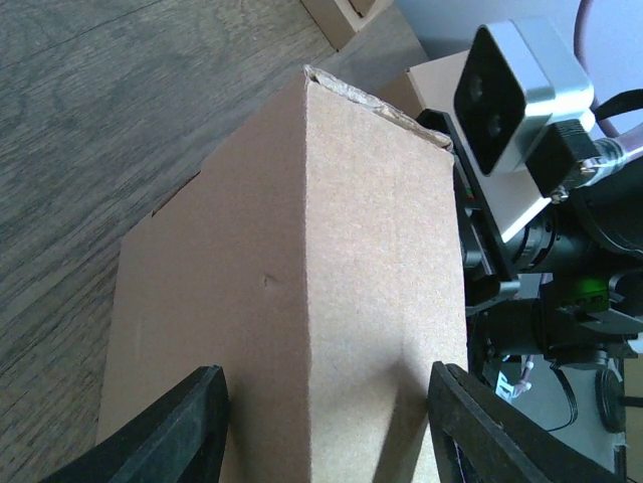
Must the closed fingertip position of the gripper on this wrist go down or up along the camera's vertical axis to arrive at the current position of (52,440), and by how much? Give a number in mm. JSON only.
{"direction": "down", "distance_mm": 59}

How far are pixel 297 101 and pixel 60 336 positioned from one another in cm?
18.3

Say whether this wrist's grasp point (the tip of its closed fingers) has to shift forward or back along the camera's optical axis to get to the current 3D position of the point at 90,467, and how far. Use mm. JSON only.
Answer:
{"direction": "back", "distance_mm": 43}

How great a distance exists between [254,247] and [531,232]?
6.15 inches

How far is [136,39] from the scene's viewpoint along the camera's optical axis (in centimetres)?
25.7

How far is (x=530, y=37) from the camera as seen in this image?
0.418 ft

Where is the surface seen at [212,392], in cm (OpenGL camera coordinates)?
(-2.4, -3.2, -8.4)

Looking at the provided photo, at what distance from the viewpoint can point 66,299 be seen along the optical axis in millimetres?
203

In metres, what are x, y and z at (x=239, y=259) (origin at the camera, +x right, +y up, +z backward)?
(-0.023, -0.004, -0.107)

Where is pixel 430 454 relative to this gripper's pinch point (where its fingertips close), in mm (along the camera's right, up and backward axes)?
(25, -16, 0)

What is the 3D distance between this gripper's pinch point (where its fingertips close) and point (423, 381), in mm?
24

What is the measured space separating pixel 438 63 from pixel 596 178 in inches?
12.80

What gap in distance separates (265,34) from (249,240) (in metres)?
0.295

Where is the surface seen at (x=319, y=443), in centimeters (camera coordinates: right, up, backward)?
(-0.1, -3.9, -7.8)

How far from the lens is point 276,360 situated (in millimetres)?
87

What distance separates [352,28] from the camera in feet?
1.224

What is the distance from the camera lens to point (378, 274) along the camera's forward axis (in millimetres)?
95

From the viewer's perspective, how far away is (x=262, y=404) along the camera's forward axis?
3.48 inches

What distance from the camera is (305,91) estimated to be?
9.2 centimetres

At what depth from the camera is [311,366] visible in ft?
0.263

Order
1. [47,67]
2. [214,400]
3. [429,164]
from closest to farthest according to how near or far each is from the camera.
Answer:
[214,400], [429,164], [47,67]

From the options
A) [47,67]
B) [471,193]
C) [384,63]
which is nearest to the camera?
[471,193]

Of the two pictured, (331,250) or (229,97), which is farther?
(229,97)

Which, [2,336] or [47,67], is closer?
[2,336]

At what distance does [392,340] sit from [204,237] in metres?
0.070

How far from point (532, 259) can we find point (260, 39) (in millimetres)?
274
